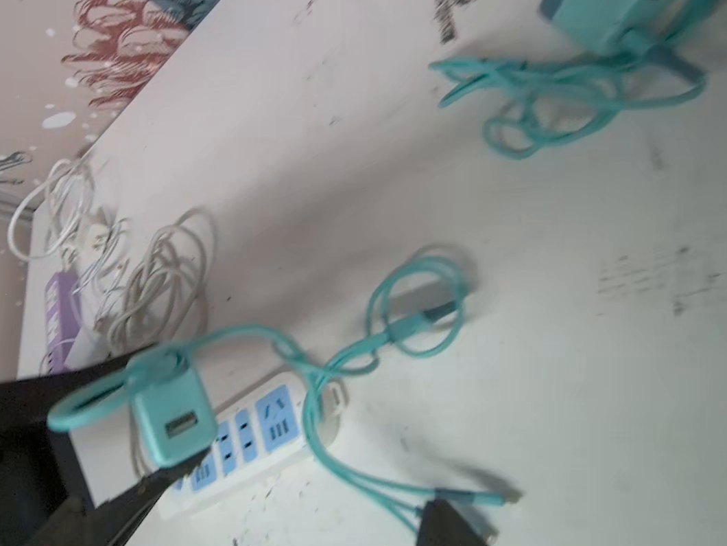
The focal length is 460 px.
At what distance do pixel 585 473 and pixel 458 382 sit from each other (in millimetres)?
67

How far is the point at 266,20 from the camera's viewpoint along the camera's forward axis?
0.45 metres

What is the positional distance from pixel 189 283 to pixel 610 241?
1.141 ft

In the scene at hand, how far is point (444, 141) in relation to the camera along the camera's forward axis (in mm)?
316

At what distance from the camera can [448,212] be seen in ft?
1.01

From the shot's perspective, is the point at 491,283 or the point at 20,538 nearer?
the point at 20,538

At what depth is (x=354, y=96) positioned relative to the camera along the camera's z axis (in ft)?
1.20

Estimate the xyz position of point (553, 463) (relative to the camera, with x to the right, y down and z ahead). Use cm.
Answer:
(8.7, 8.6, 25.3)

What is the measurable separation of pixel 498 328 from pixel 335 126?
7.57 inches

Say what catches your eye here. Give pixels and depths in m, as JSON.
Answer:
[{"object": "white power strip", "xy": [241, 444], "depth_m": 0.331}]

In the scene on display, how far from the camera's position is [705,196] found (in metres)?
0.24

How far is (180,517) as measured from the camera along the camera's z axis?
39.6 centimetres

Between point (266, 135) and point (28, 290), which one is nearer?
point (266, 135)

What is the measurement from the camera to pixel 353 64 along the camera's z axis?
373mm

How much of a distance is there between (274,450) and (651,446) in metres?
0.20

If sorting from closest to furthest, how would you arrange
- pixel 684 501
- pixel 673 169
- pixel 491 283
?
pixel 684 501, pixel 673 169, pixel 491 283

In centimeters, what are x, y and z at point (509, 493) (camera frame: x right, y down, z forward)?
(6.9, 10.4, 26.1)

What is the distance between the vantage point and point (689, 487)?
0.744 ft
